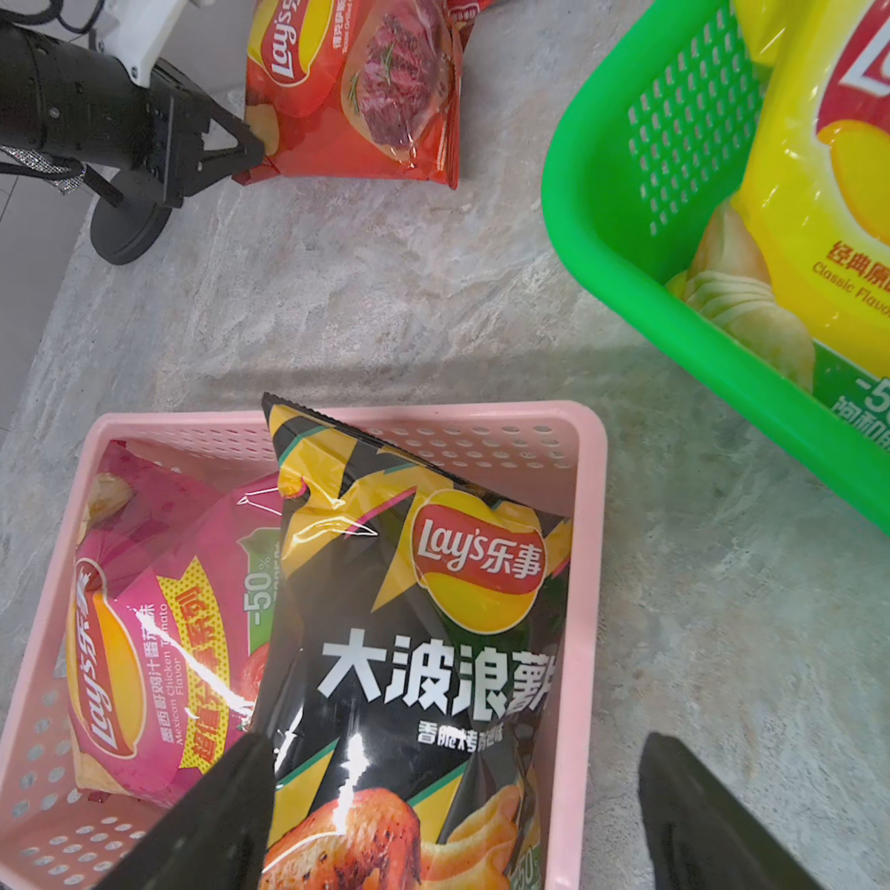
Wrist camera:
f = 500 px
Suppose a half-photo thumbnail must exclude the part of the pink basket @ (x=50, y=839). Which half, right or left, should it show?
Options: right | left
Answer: right
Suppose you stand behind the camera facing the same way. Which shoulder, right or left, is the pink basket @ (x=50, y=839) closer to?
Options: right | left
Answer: left
